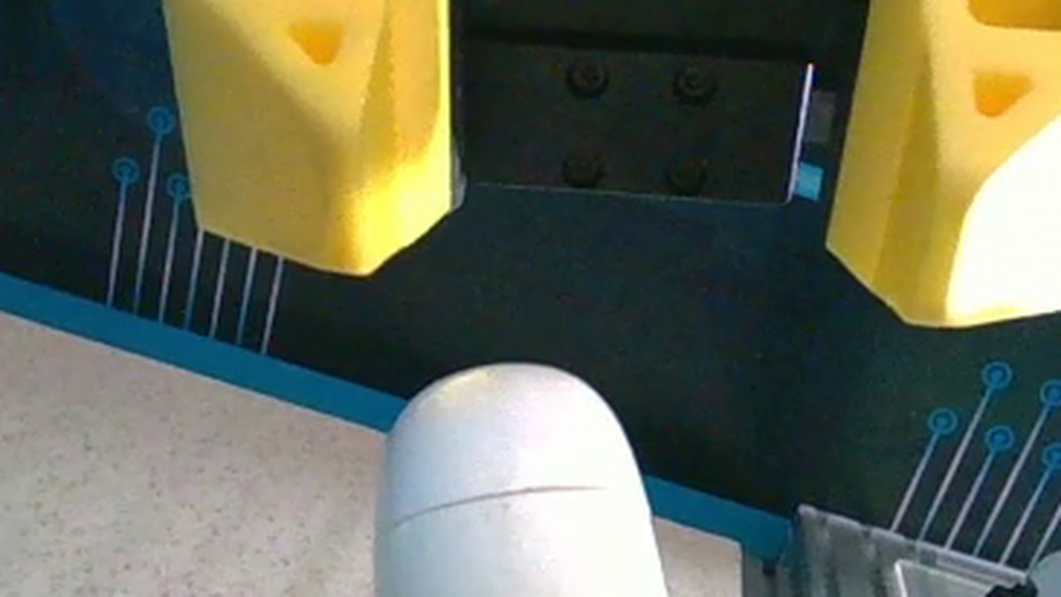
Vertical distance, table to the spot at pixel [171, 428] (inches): 0.0
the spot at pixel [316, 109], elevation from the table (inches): 13.0
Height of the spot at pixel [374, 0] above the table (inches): 13.3
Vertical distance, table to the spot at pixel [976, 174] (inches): 13.4
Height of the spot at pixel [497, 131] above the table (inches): 12.3
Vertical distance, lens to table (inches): 14.0
